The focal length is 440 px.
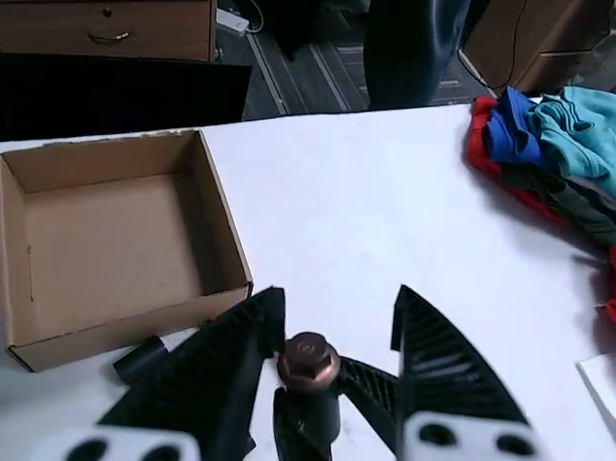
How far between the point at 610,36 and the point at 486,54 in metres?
0.511

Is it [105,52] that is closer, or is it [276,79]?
[105,52]

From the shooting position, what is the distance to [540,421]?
0.361 meters

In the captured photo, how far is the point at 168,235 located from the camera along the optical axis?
0.393 m

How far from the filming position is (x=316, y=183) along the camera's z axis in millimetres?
460

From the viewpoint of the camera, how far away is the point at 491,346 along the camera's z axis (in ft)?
1.284

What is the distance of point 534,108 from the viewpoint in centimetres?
49.4

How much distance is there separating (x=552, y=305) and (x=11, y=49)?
138.4cm

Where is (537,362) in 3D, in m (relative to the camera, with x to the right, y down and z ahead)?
(0.205, 0.118, 0.393)

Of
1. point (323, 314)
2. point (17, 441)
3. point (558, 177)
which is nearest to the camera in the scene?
point (17, 441)

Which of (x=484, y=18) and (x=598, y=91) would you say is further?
(x=484, y=18)

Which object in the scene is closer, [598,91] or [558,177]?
[558,177]

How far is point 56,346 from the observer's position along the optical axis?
0.947 feet

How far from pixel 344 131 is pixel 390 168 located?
70mm

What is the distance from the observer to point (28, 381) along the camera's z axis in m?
0.303

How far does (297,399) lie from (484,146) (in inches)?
17.24

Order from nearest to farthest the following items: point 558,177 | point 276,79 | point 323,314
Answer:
point 323,314 → point 558,177 → point 276,79

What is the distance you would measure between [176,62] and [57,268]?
2.836ft

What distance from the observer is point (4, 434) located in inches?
11.11

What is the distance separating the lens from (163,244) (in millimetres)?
387

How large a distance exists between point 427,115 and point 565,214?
200 millimetres

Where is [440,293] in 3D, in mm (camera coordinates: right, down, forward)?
(125, 59, 413)

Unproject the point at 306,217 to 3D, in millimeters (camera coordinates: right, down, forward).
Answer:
(-1, -13, 433)
